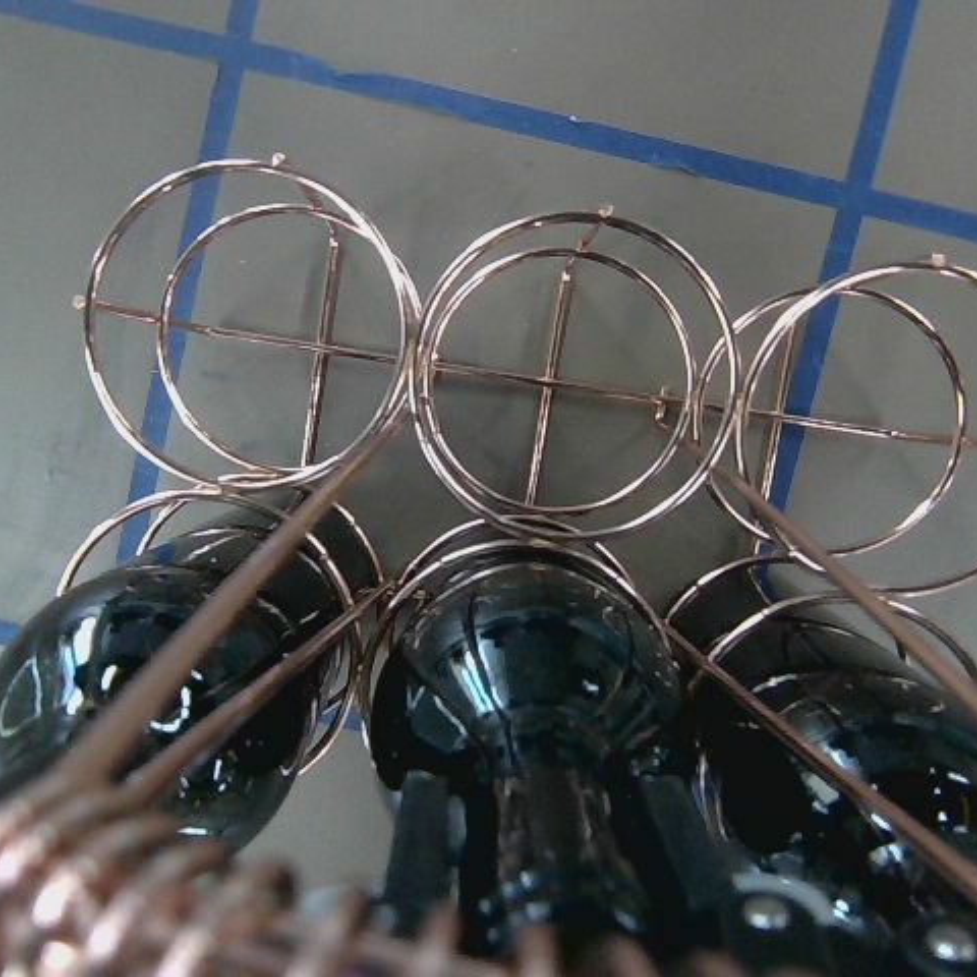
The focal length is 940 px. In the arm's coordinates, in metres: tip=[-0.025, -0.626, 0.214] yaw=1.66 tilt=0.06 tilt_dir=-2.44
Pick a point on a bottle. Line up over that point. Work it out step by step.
Bottle: pixel (96, 656)
Going straight down, the gripper lands at: (524, 614)
Gap right in the image: about -0.095 m
Gap up in the image: about 0.022 m (measured parallel to the ground, though from here the point appears below the landing spot)
Image right, in the arm's axes = (cos(yaw), sin(yaw)) = (cos(1.66), sin(1.66)) = (-0.089, 0.996)
Image up, in the arm's axes = (-sin(yaw), cos(yaw)) = (-0.996, -0.089)
Move = gap right * image right + gap up * image up = -0.095 * (-0.089, 0.996) + 0.022 * (-0.996, -0.089) = (-0.013, -0.097) m
New position = tip + move = (-0.025, -0.626) + (-0.013, -0.097) = (-0.038, -0.723) m
Distance to move = sqrt((-0.013)^2 + (-0.097)^2) = 0.098 m
Lined up before the move (within 0.02 m)? 0.098 >= 0.02, so no
